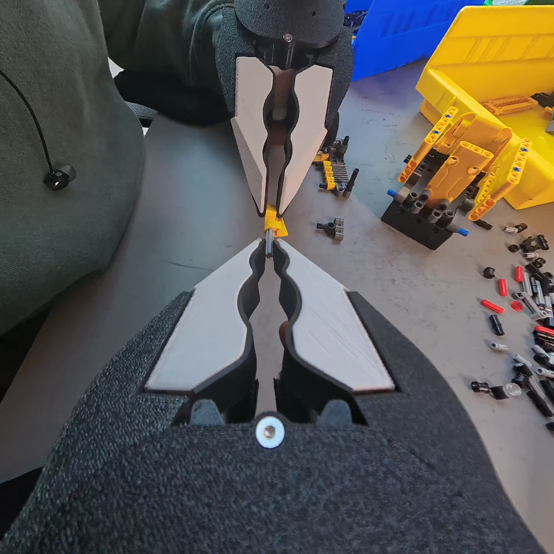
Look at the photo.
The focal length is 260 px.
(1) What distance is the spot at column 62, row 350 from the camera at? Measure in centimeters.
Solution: About 16.9 centimeters from the camera.
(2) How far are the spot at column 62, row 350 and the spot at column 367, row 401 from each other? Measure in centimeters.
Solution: ~19.6 centimeters
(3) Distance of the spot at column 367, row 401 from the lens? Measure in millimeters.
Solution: It's about 63 millimeters away.
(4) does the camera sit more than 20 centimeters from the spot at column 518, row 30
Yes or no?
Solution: yes
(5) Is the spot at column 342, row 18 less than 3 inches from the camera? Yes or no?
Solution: no
